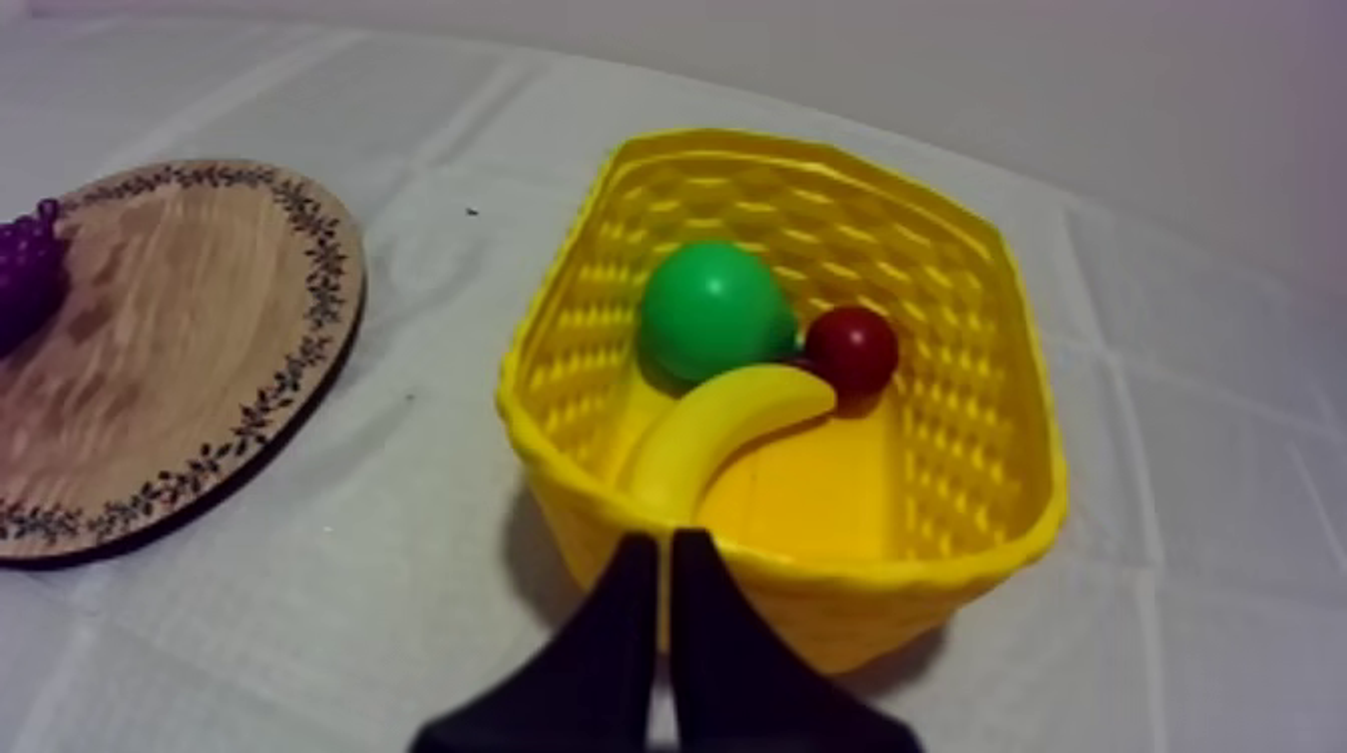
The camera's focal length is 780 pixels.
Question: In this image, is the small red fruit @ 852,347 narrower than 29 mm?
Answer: no

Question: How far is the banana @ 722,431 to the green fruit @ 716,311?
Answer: ~55 mm

